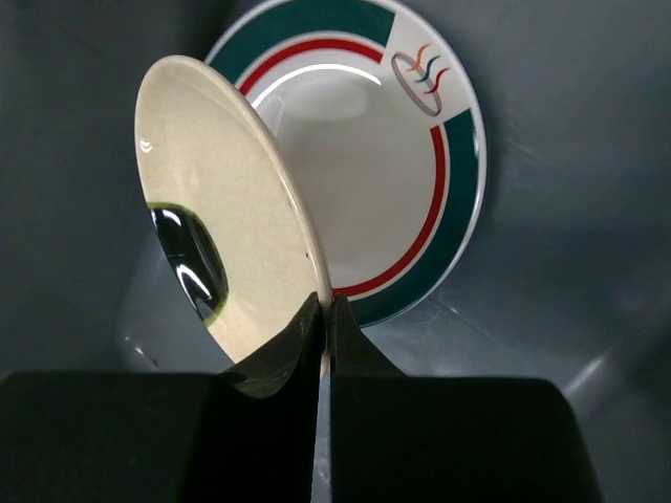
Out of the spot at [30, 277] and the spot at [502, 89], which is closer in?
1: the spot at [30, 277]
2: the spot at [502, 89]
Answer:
2
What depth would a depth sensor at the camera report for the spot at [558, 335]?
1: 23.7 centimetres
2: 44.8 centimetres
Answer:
1
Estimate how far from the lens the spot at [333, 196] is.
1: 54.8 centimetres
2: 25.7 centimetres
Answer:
2
